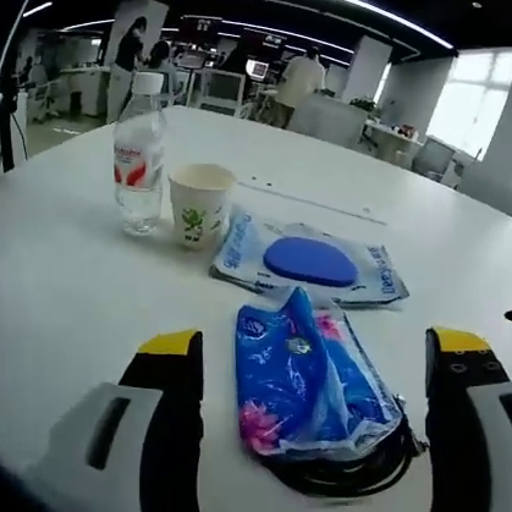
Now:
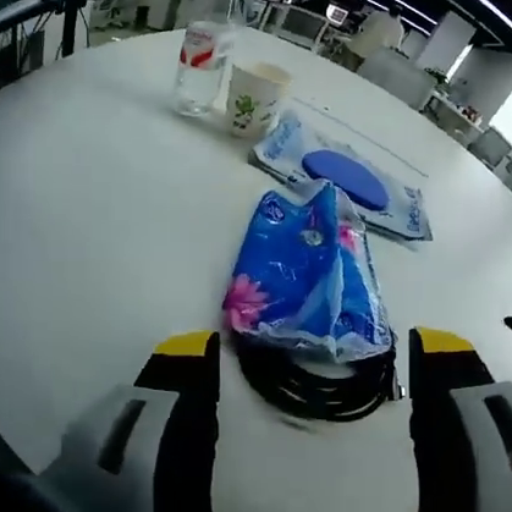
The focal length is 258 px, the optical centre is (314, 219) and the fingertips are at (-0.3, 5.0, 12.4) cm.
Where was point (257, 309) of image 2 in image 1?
[272, 430]
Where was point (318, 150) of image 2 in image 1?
[274, 242]
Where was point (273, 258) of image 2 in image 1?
[268, 378]
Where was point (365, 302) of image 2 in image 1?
[366, 387]
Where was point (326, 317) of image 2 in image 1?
[336, 422]
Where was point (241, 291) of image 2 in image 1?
[252, 418]
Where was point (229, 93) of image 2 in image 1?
[172, 205]
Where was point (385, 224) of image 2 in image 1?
[360, 298]
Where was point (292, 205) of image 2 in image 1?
[269, 314]
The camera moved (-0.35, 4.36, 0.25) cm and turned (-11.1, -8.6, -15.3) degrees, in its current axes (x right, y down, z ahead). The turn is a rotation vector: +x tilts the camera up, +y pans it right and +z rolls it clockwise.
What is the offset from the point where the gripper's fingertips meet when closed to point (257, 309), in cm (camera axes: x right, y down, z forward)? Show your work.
In image 1: (272, 430)
Lens distortion: too large to triangulate
Depth: about 14.0 cm
Right of the camera: about -3.3 cm
Down from the camera: about 5.2 cm
From the fingertips = (right, down, depth) - fingertips = (-3.3, 5.2, 14.0) - (-0.3, 5.0, 12.4) = (-3.0, 0.2, 1.6) cm
Between the fingers? no
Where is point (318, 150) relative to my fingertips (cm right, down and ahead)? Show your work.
In image 1: (274, 242)
Lens distortion: small
Corrected for the turn = (274, 242) rotated by (11.1, 8.6, 15.3) degrees = (315, 186)
Disparity in y = 186 - 150 = 36 px
Pixels from centre = 186 - 219 = -33 px
Depth = (focal length * move down - pixels from centre * move ahead) / disparity = (258 * 4.36 - (-33) * 0.25) / 36 = (1124.88 - (-8.25)) / 36 = 1133.13 / 36 = 31.5 cm
Right of the camera: about 0.5 cm
Down from the camera: about -8.6 cm
From the fingertips = (right, down, depth) - fingertips = (0.5, -8.6, 31.5) - (-0.3, 5.0, 12.4) = (0.8, -13.6, 19.1) cm
Between the fingers? no
